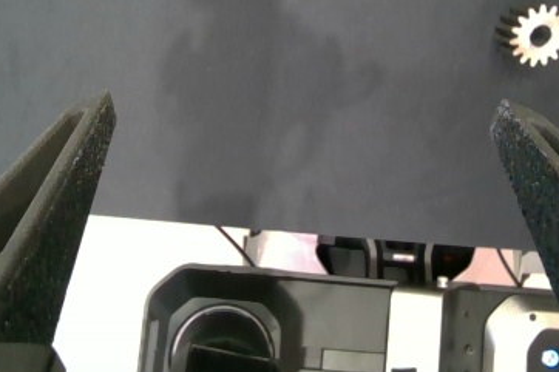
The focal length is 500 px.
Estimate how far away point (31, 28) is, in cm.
35.7
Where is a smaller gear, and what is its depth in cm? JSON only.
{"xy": [531, 33], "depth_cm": 35.3}
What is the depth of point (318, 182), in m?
0.40
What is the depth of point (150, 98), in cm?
37.6
